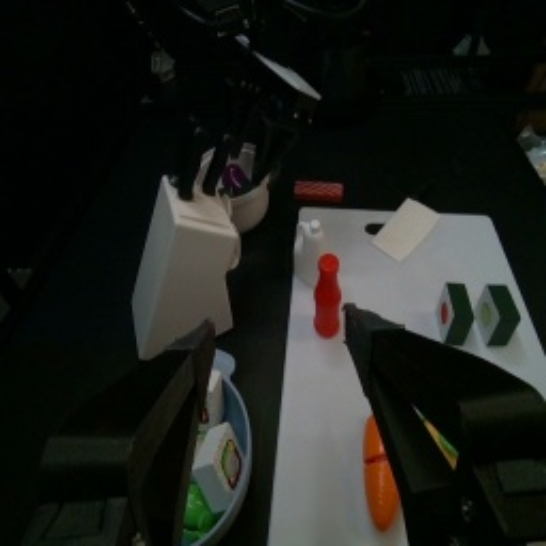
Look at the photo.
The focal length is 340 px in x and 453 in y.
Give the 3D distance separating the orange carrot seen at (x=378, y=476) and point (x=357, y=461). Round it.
approx 4 centimeters

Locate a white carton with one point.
(x=184, y=267)

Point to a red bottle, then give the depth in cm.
(x=327, y=297), 37 centimeters

